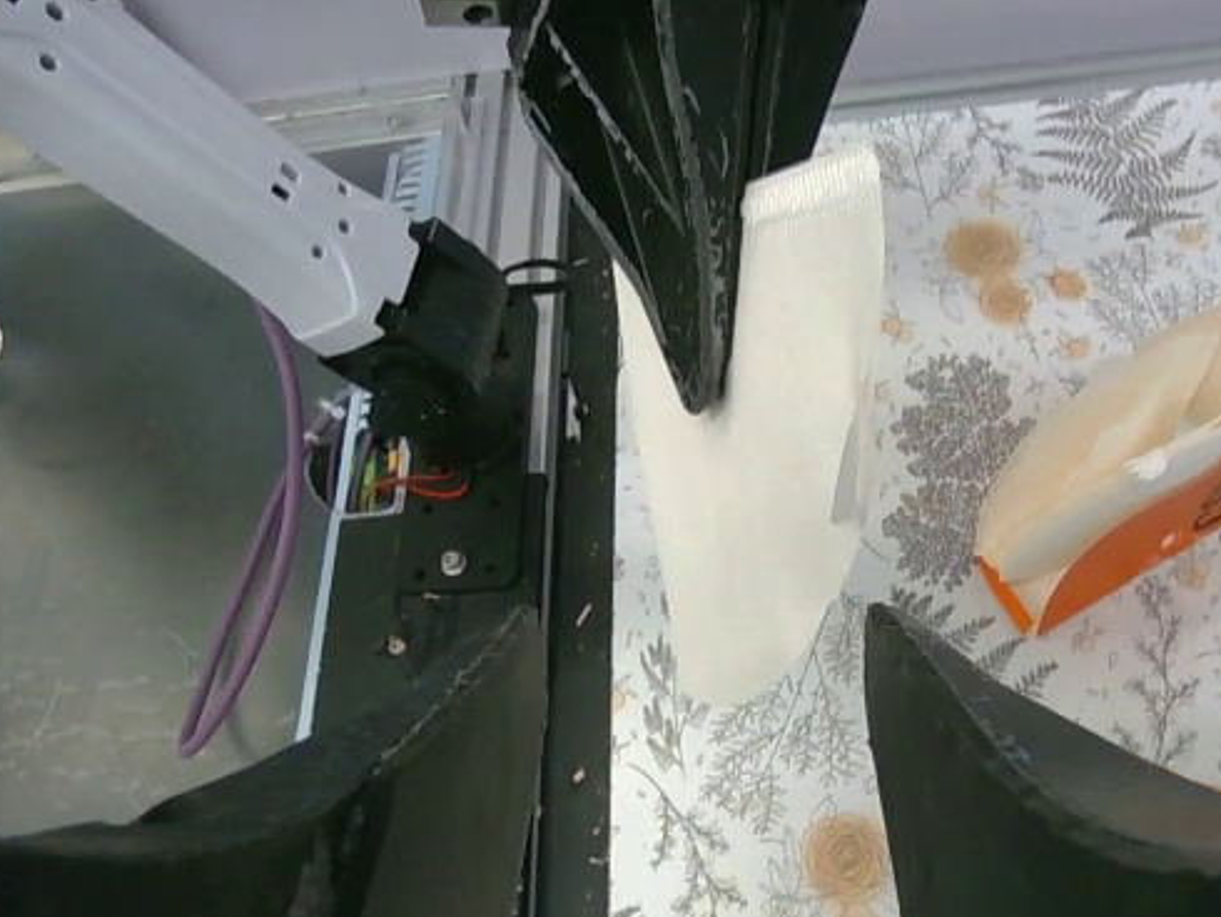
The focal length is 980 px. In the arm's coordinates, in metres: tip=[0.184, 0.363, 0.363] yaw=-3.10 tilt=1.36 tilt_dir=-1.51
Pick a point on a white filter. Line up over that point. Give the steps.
White filter: pixel (753, 482)
Going straight down, the gripper lands at: (795, 898)
Offset right in the picture ≈ 0.008 m (measured parallel to the ground, though from here the point appears left of the landing spot)
Offset up in the picture ≈ 0.042 m
Picture right, in the arm's axes = (cos(yaw), sin(yaw)) = (cos(-3.10), sin(-3.10)) = (-0.999, -0.042)
Picture up, in the arm's axes = (-sin(yaw), cos(yaw)) = (0.042, -0.999)
Move = offset right · picture right + offset up · picture up = 0.008 · (-0.999, -0.042) + 0.042 · (0.042, -0.999) = (-0.006, -0.042) m
Goal = tip + move = (0.184, 0.363) + (-0.006, -0.042) = (0.178, 0.321) m
Distance to move = √((-0.006)² + (-0.042)²) = 0.042 m
Lined up before the move (within 0.02 m)? 0.042 ≥ 0.02, so no
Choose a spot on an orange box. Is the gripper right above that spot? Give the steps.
Orange box: pixel (1152, 459)
Going straight down, the gripper lands at: (795, 898)
Offset right in the picture ≈ 0.154 m
Offset up in the picture ≈ 0.144 m
Picture right, in the arm's axes = (cos(yaw), sin(yaw)) = (cos(-3.10), sin(-3.10)) = (-0.999, -0.042)
Picture up, in the arm's axes = (-sin(yaw), cos(yaw)) = (0.042, -0.999)
Move = offset right · picture right + offset up · picture up = 0.154 · (-0.999, -0.042) + 0.144 · (0.042, -0.999) = (-0.148, -0.150) m
Goal = tip + move = (0.184, 0.363) + (-0.148, -0.150) = (0.036, 0.213) m
Distance to move = √((-0.148)² + (-0.150)²) = 0.211 m
Lined up (within 0.02 m)? 0.211 ≥ 0.02, so no
